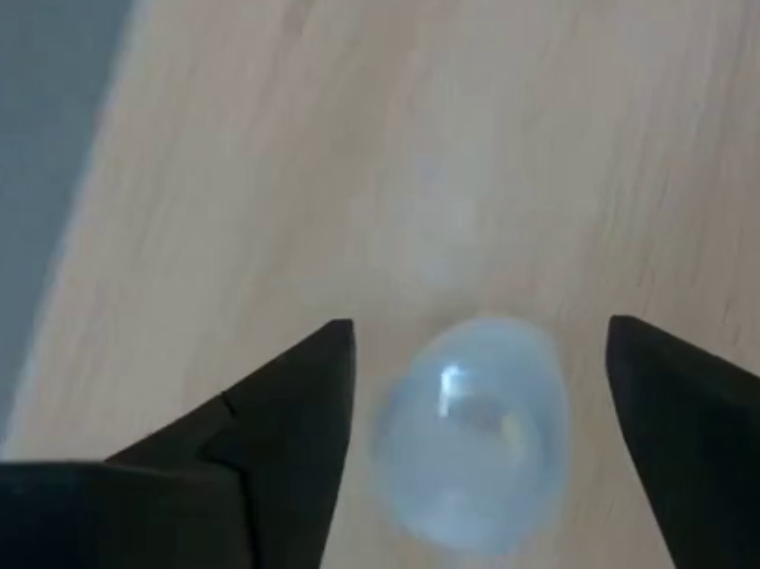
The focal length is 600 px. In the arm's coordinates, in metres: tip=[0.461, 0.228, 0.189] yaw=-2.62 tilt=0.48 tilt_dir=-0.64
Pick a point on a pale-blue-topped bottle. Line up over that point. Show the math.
Pale-blue-topped bottle: at (473, 432)
Spot straight below the gripper: (498, 334)
Error right in the picture ≈ -0.006 m
Error up in the picture ≈ -0.023 m
Picture right, in the arm's axes = (cos(yaw), sin(yaw)) = (cos(-2.62), sin(-2.62)) = (-0.867, -0.498)
Picture up, in the arm's axes = (-sin(yaw), cos(yaw)) = (0.498, -0.867)
Move = error right × picture right + error up × picture up = -0.006 × (-0.867, -0.498) + (-0.023) × (0.498, -0.867) = (-0.006, 0.023) m
Goal = tip + move = (0.461, 0.228) + (-0.006, 0.023) = (0.455, 0.251) m
Distance to move = √((-0.006)² + 0.023²) = 0.024 m
Lined up before moving (within 0.02 m)? 0.024 ≥ 0.02, so no
